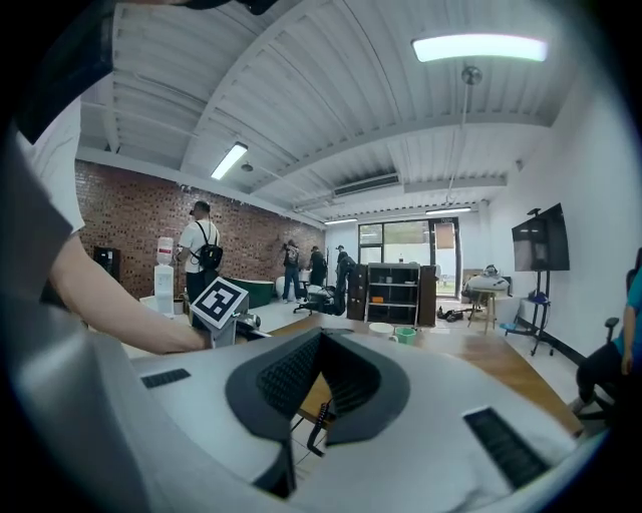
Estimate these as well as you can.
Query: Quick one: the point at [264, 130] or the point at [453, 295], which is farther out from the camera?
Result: The point at [453, 295]
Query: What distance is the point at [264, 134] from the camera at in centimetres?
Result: 188 cm
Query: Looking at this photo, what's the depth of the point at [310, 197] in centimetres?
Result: 410 cm
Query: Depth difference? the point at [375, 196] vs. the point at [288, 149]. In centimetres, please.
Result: 91 cm
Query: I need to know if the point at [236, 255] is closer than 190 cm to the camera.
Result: No
